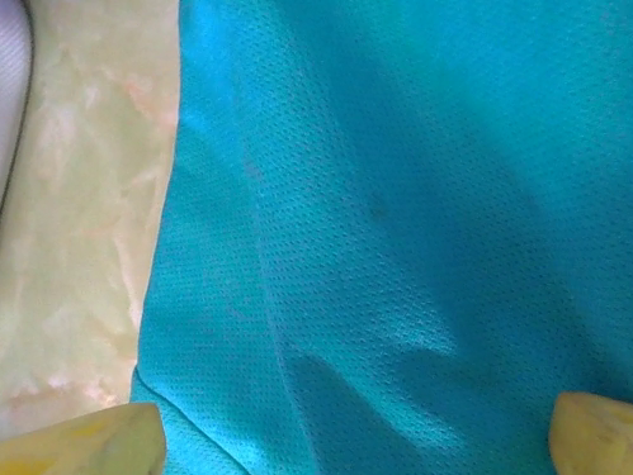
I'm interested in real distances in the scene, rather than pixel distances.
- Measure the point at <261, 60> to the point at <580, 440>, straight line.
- around 0.097 metres
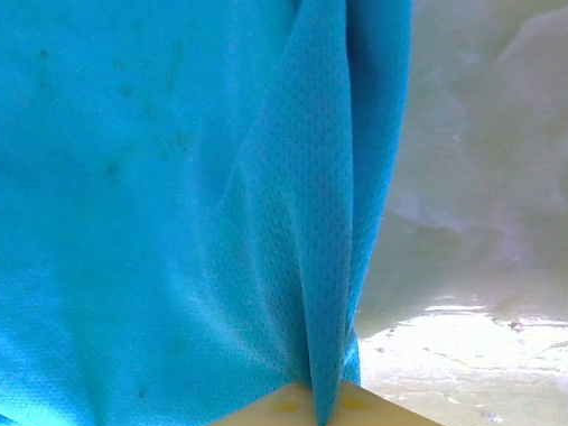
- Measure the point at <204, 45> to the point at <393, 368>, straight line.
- around 0.119 metres
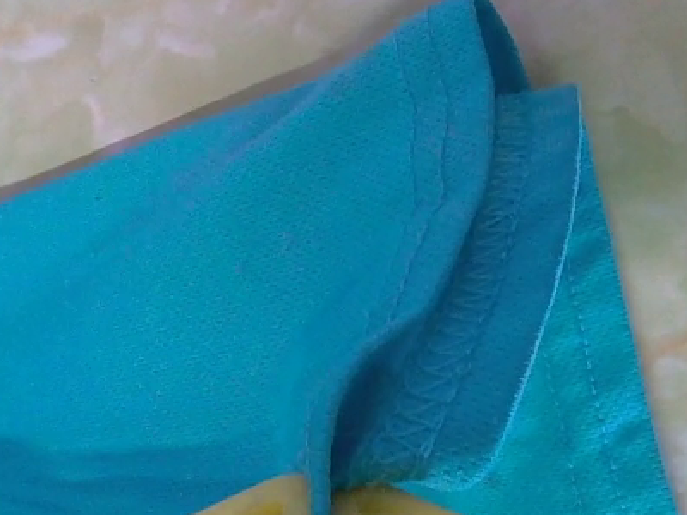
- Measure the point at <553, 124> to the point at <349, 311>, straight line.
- around 0.060 metres
